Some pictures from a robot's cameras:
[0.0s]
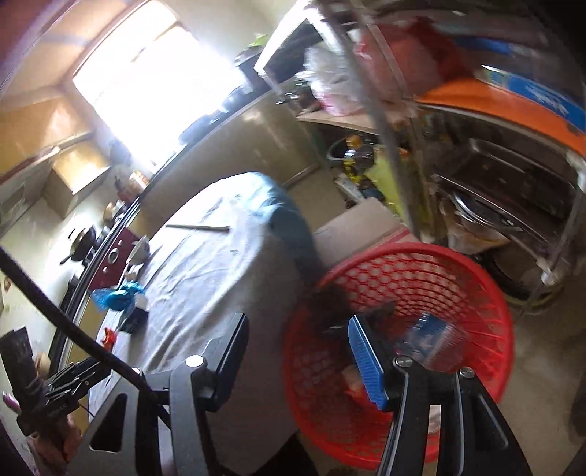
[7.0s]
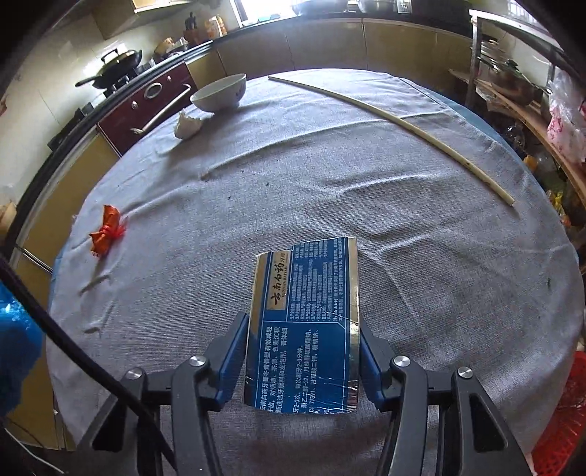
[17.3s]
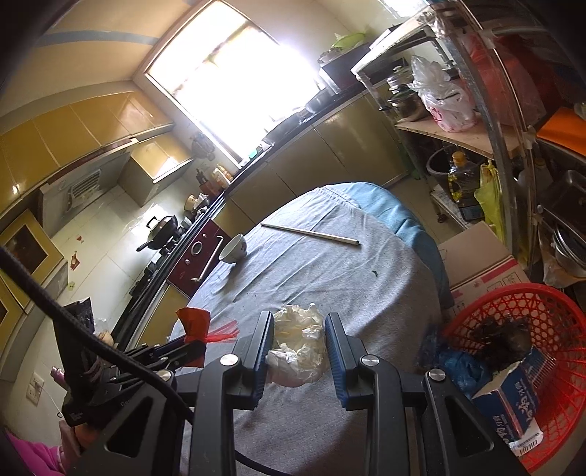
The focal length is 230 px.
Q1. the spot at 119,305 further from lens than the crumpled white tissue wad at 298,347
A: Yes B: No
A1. A

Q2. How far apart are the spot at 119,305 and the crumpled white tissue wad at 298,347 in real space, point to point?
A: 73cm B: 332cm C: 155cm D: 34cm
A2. C

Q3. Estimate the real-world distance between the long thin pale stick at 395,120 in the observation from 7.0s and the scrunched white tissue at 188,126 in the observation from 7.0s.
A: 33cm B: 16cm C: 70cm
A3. A

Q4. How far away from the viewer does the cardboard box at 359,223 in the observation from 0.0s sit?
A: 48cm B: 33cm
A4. A

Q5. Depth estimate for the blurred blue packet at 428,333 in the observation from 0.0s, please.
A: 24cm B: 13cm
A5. A

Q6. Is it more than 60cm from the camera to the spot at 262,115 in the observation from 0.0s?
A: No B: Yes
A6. B

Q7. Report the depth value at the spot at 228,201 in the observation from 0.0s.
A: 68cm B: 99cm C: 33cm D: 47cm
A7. D

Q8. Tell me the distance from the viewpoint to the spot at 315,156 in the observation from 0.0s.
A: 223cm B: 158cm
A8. B

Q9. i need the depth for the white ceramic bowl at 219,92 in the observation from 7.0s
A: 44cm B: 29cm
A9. B

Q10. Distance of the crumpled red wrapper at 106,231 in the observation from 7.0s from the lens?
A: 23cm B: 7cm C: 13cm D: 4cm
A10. A

